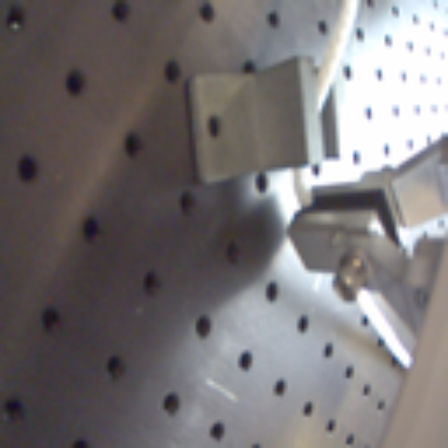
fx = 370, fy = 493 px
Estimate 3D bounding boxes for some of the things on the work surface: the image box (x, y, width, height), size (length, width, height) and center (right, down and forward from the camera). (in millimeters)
1. gray metal bracket: [189, 60, 137, 122]; [37, 30, 29]; [11, -28, 130] mm

